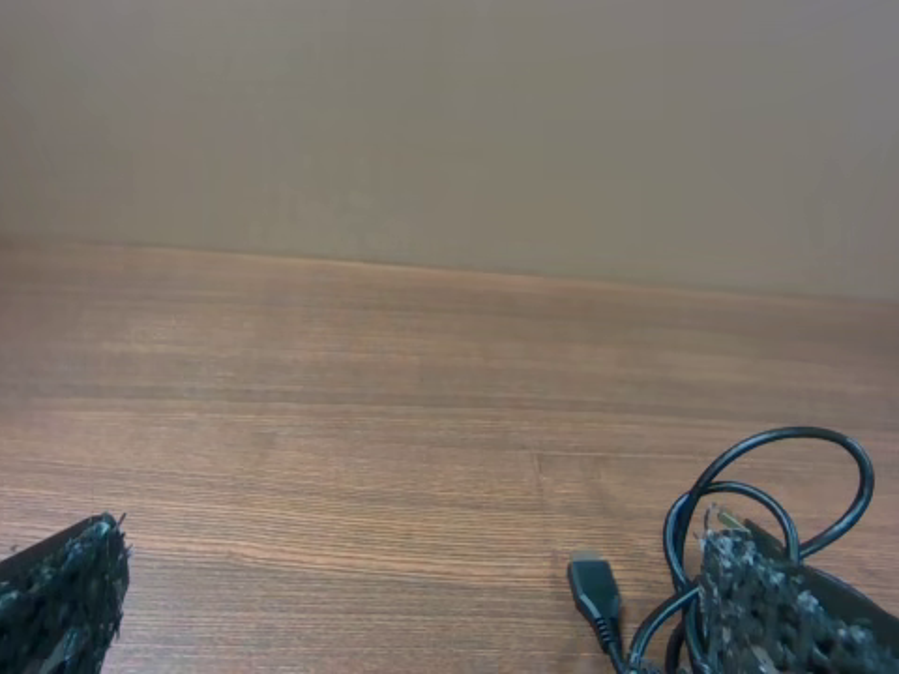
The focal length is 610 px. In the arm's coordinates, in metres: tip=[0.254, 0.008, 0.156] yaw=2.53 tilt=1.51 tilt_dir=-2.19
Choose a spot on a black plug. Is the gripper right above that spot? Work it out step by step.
Black plug: pixel (592, 579)
Where the gripper would land: below the image
Gap right in the image ~ 0.091 m
Gap up in the image ~ 0.128 m
Image right, in the arm's axes = (cos(yaw), sin(yaw)) = (cos(2.53), sin(2.53)) = (-0.819, 0.574)
Image up, in the arm's axes = (-sin(yaw), cos(yaw)) = (-0.574, -0.819)
Move = gap right * image right + gap up * image up = 0.091 * (-0.819, 0.574) + 0.128 * (-0.574, -0.819) = (-0.148, -0.053) m
Goal = tip + move = (0.254, 0.008) + (-0.148, -0.053) = (0.106, -0.045) m
Length of the move = sqrt((-0.148)**2 + (-0.053)**2) = 0.157 m
Lined up (within 0.02 m)? 0.157 >= 0.02, so no
